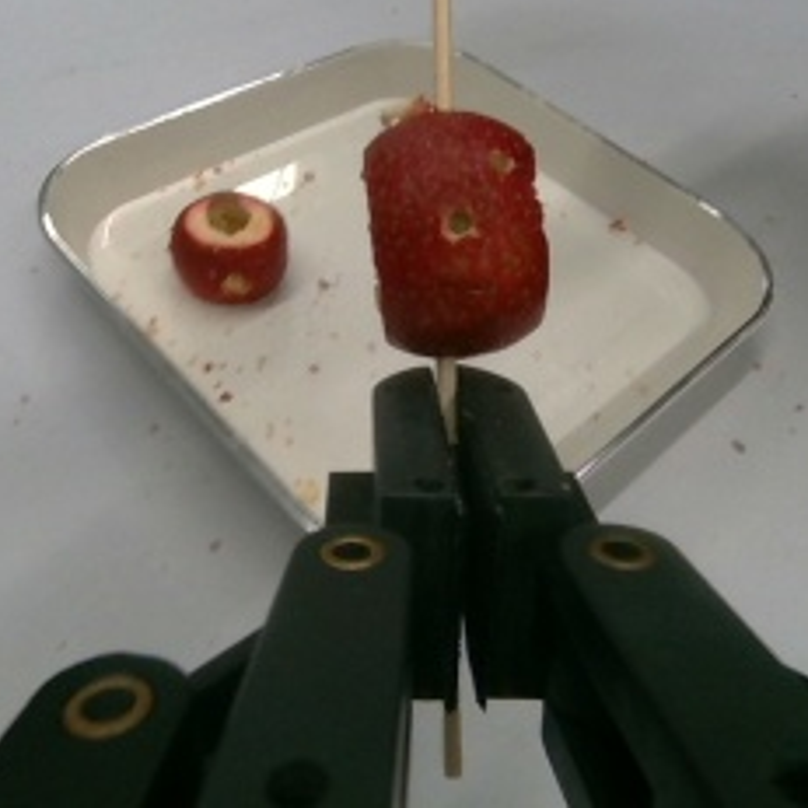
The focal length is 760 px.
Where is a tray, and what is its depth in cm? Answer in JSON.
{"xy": [659, 278], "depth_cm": 21.5}
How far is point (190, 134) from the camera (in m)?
0.218
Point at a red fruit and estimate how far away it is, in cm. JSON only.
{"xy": [449, 162], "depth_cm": 7.5}
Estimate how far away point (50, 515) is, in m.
0.156
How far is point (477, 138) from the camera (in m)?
0.077
